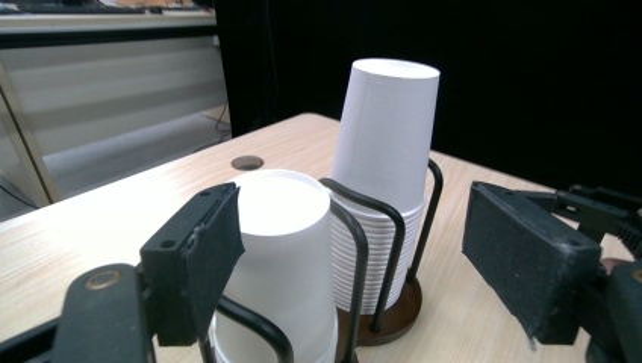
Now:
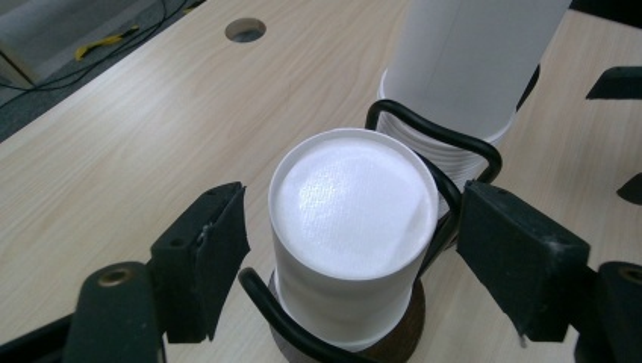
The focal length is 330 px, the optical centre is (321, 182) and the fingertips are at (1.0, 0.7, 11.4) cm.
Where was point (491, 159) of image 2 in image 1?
[397, 223]
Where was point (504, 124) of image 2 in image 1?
[415, 206]
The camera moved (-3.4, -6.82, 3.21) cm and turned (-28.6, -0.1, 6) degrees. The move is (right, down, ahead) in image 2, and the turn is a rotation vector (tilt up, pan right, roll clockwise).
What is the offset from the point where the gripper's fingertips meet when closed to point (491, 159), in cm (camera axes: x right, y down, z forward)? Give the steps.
Same point in image 1: (397, 223)
Lens distortion: small
Without the rotation = (397, 223) rotated by (28.6, 0.1, -6) degrees = (398, 43)
Parallax in y = 43 − 159 = -116 px
Pixels from centre = 43 − 182 = -139 px
Depth = (focal length × move down − pixels from centre × move ahead) ÷ parallax = (330 × (-6.82) − (-139) × 3.21) ÷ (-116) = (-2250.6 − (-446.19)) ÷ (-116) = -1804.41 ÷ (-116) = 15.6 cm
Right of the camera = (x − centre x) × depth ÷ focal length = (491 − 321) × 15.6 ÷ 330 = 8.0 cm
Down from the camera = (y − centre y) × depth ÷ focal length = (159 − 182) × 15.6 ÷ 330 = -1.1 cm
From the fingertips = (right, down, depth) − fingertips = (8.0, -1.1, 15.6) − (1.0, 0.7, 11.4) = (7.0, -1.8, 4.2) cm
Would the fingertips close on that exact spot? no
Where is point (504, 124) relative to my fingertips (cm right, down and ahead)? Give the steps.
Same point in image 1: (415, 206)
Lens distortion: small
Without the rotation = (415, 206) rotated by (28.6, 0.1, -6) degrees = (418, 21)
Parallax in y = 21 − 124 = -103 px
Pixels from centre = 21 − 182 = -161 px
Depth = (focal length × move down − pixels from centre × move ahead) ÷ parallax = (330 × (-6.82) − (-161) × 3.21) ÷ (-103) = (-2250.6 − (-516.81)) ÷ (-103) = -1733.79 ÷ (-103) = 16.8 cm
Right of the camera = (x − centre x) × depth ÷ focal length = (504 − 321) × 16.8 ÷ 330 = 9.3 cm
Down from the camera = (y − centre y) × depth ÷ focal length = (124 − 182) × 16.8 ÷ 330 = -3.0 cm
From the fingertips = (right, down, depth) − fingertips = (9.3, -3.0, 16.8) − (1.0, 0.7, 11.4) = (8.3, -3.7, 5.4) cm
Would the fingertips close on that exact spot? no
